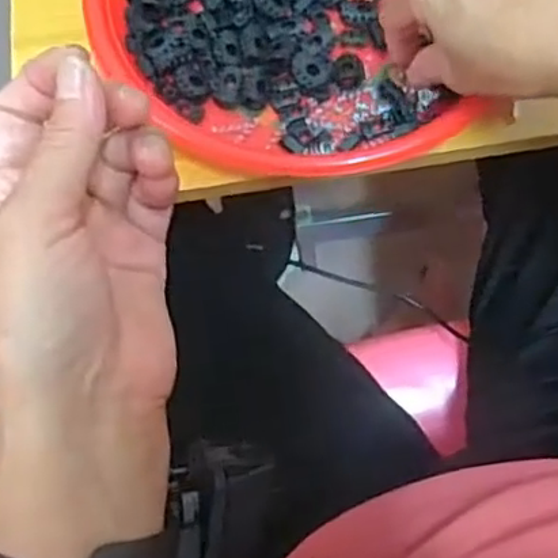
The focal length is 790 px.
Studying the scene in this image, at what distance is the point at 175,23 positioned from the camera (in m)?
0.43

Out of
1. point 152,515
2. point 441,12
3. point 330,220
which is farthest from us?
point 330,220

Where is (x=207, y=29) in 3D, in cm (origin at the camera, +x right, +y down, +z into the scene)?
(-3.9, -13.6, 42.6)

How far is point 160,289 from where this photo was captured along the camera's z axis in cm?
29.4

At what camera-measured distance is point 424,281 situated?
0.84 metres

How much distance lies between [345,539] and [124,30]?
0.29 metres

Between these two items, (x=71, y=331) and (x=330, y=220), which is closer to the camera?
(x=71, y=331)

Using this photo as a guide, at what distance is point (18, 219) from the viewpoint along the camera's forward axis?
0.24 m

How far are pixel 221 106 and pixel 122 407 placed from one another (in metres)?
0.22

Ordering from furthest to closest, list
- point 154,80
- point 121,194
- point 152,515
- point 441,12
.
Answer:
point 154,80, point 441,12, point 121,194, point 152,515

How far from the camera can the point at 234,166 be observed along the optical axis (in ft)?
1.33

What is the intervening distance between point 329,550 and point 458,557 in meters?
0.06

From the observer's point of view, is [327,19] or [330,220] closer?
[327,19]

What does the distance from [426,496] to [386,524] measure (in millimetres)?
23

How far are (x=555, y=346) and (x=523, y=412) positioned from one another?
0.04 meters

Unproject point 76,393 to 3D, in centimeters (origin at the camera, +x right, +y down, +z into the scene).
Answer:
(-5.9, 3.3, 24.0)

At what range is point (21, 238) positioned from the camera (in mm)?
237

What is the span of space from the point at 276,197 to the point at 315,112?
0.48m

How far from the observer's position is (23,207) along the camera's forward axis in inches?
9.60

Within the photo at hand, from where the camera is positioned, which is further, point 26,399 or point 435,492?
point 435,492

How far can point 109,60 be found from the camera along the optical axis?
412 mm

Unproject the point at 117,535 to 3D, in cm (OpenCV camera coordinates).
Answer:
(-4.9, 7.9, 25.4)

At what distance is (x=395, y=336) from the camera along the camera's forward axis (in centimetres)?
87.0
